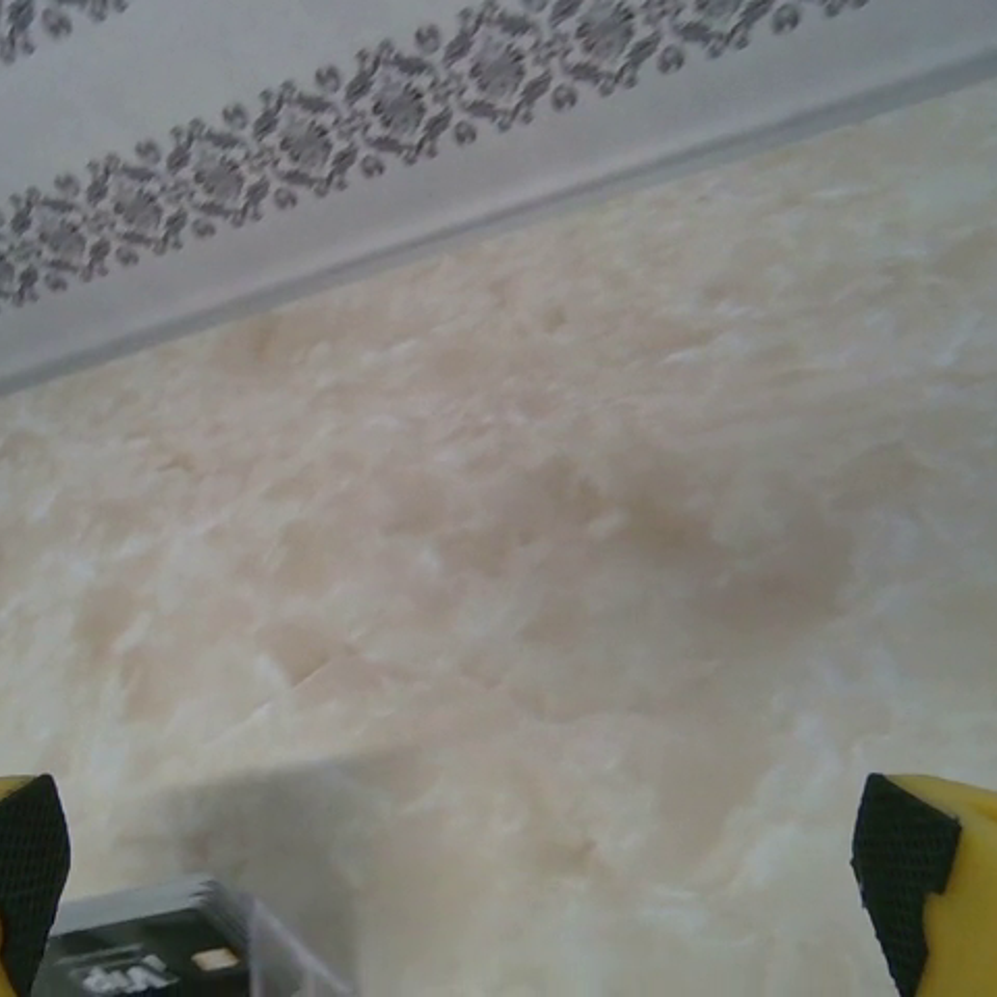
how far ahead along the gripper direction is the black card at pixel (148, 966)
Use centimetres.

9.0

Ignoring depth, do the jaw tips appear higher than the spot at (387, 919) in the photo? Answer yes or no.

yes

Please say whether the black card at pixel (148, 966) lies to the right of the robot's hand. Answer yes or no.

no

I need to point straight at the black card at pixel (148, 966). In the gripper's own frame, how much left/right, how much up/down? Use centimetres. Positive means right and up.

[-9.3, -15.7]

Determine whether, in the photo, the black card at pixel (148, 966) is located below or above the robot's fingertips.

below

